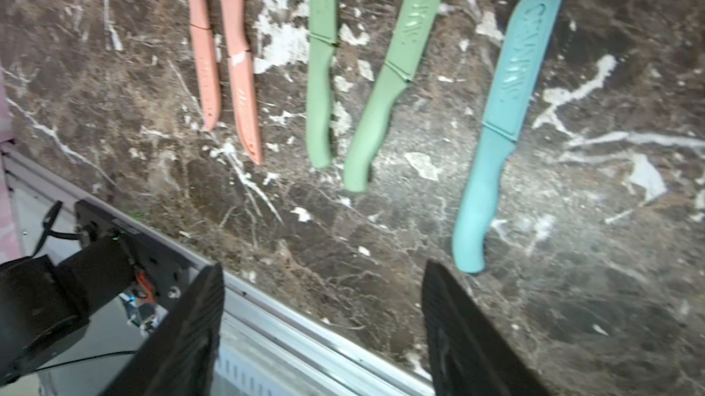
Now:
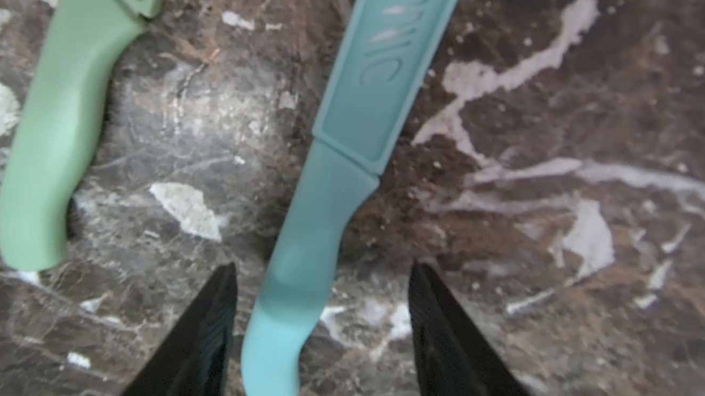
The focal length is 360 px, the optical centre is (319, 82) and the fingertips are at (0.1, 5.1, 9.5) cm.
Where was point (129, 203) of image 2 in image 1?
[395, 163]
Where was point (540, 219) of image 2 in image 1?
[612, 166]
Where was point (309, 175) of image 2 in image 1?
[481, 142]
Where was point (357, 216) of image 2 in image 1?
[507, 166]
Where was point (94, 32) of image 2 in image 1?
[390, 89]
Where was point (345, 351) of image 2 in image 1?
[509, 248]
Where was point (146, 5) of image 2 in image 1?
[410, 77]
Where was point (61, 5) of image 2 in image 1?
[377, 80]
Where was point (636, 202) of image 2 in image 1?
[669, 154]
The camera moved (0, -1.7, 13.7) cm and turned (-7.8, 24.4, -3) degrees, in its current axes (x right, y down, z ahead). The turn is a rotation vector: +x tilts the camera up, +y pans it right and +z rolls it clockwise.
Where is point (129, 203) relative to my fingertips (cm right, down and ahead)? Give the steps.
Same point in image 1: (395, 163)
Lens distortion: small
Corrected for the turn = (395, 163) rotated by (7.8, -24.4, 3) degrees = (236, 112)
Shift in x = 236 - 129 = 107 px
Pixels from centre = 236 - 319 = -83 px
Depth = (focal length * move right - pixels from centre * move ahead) / shift = (360 * 0 - (-83) * 13.7) / 107 = (0 - (-1137.1)) / 107 = 1137.1 / 107 = 10.6 cm
Right of the camera ~ -5.6 cm
Down from the camera ~ 3.4 cm
From the fingertips = (right, down, depth) - fingertips = (-5.6, 3.4, 10.6) - (0.1, 5.1, 9.5) = (-5.7, -1.7, 1.1) cm
Between the fingers? no
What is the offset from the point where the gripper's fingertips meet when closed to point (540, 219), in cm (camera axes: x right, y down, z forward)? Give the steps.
Same point in image 1: (612, 166)
Lens distortion: small
Corrected for the turn = (612, 166) rotated by (7.8, -24.4, 3) degrees = (408, 112)
Shift in x = 408 - 540 = -132 px
Pixels from centre = 408 - 319 = 89 px
Depth = (focal length * move right - pixels from centre * move ahead) / shift = (360 * 0 - 89 * 13.7) / (-132) = (0 - 1219.3) / (-132) = -1219.3 / (-132) = 9.2 cm
Right of the camera ~ 5.7 cm
Down from the camera ~ 3.3 cm
From the fingertips = (right, down, depth) - fingertips = (5.7, 3.3, 9.2) - (0.1, 5.1, 9.5) = (5.6, -1.8, -0.3) cm
Between the fingers? no
